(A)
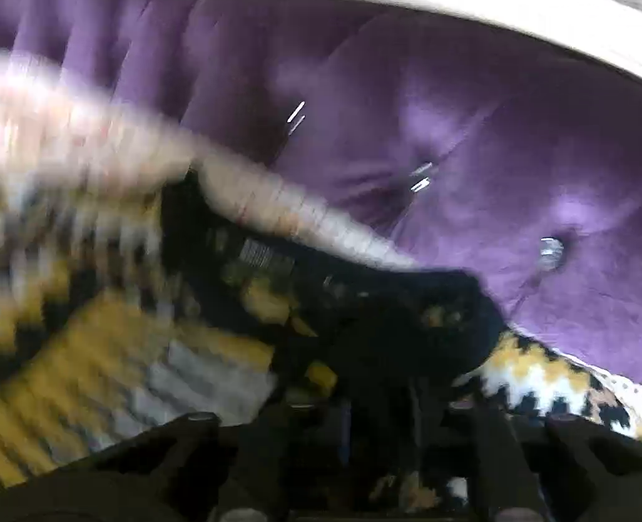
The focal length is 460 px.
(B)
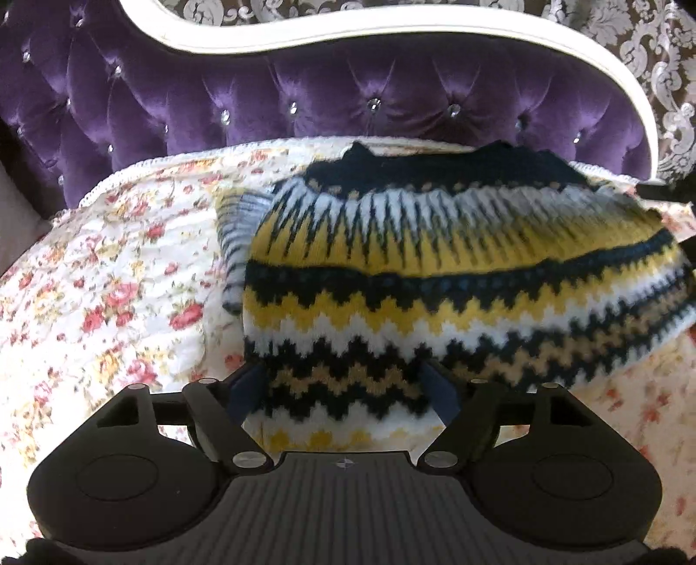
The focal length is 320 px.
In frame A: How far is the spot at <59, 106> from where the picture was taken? 34.5 centimetres
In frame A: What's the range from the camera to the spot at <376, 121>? 25.7 centimetres
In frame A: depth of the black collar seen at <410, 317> 22.1 centimetres
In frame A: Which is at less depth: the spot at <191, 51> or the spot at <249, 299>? the spot at <249, 299>
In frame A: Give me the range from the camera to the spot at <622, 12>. 19.7 centimetres
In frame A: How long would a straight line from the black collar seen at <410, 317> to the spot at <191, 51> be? 25.0 centimetres
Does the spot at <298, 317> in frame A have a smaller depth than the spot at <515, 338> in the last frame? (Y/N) N
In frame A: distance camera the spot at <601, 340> 22.7 centimetres
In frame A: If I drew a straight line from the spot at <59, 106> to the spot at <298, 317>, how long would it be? 30.4 centimetres
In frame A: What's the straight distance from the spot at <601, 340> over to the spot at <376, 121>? 18.0 centimetres
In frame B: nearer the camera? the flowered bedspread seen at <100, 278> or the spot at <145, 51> the flowered bedspread seen at <100, 278>
